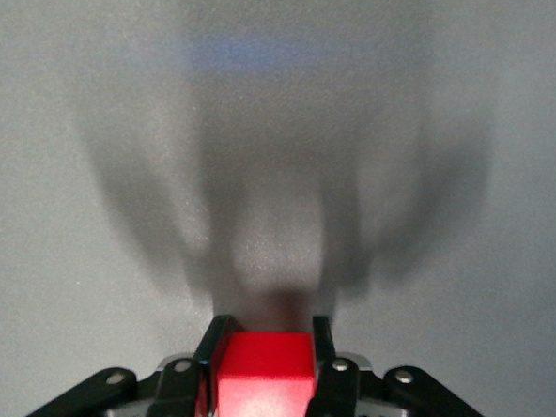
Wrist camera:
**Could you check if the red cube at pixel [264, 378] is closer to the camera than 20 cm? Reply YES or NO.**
YES

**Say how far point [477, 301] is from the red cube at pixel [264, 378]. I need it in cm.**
9.9 cm

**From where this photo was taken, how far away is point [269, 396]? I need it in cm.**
12.4 cm

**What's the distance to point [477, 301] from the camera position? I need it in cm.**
15.6 cm

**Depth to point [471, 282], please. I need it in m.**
0.152 m

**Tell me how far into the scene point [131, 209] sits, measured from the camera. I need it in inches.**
5.3 in

